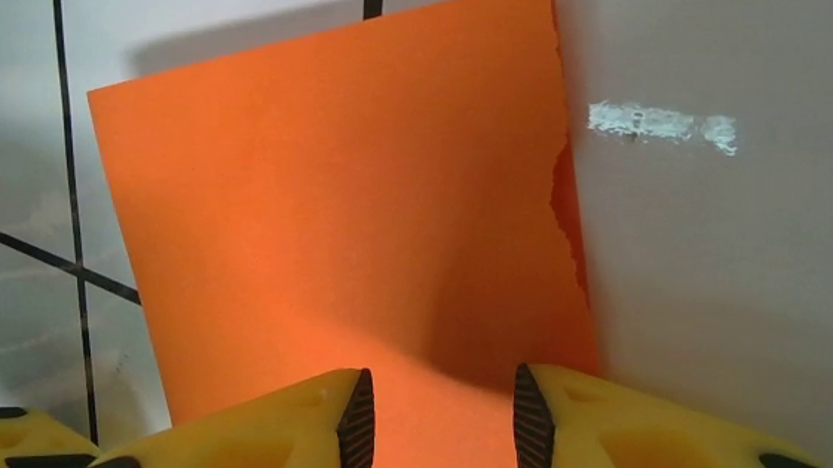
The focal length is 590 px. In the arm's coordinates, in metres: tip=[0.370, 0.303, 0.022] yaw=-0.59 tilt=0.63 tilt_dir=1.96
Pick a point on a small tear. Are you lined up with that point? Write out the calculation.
Small tear: pixel (562, 196)
Spot straight below the gripper: (458, 384)
Gap right in the image ≈ 0.018 m
Gap up in the image ≈ 0.032 m
Image right, in the arm's axes = (cos(yaw), sin(yaw)) = (cos(-0.59), sin(-0.59)) = (0.831, -0.556)
Image up, in the arm's axes = (-sin(yaw), cos(yaw)) = (0.556, 0.831)
Move = gap right * image right + gap up * image up = 0.018 * (0.831, -0.556) + 0.032 * (0.556, 0.831) = (0.033, 0.017) m
Target = tip + move = (0.370, 0.303) + (0.033, 0.017) = (0.403, 0.320) m
Length of the move = sqrt(0.033^2 + 0.017^2) = 0.037 m
Lined up (within 0.02 m)? 0.037 >= 0.02, so no
